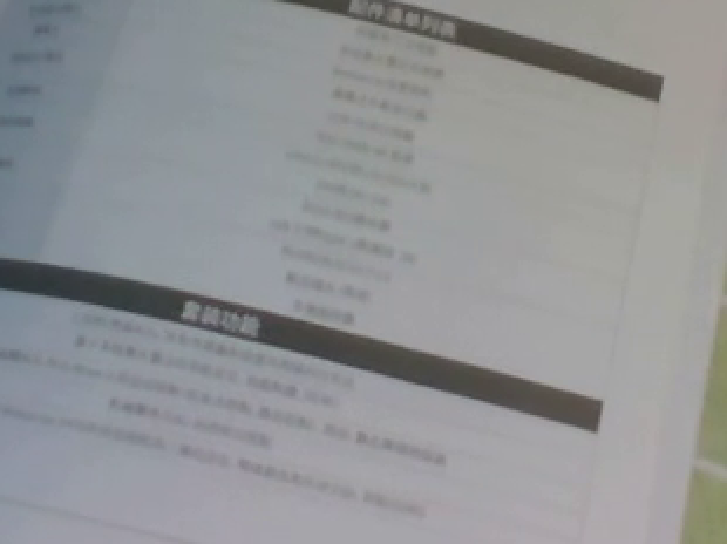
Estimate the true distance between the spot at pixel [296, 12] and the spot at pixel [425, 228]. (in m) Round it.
0.07

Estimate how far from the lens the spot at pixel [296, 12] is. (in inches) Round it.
14

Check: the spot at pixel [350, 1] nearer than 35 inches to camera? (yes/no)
yes

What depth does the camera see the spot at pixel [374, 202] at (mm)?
351

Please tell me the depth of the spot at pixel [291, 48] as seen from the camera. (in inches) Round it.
14

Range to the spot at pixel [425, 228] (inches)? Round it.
14

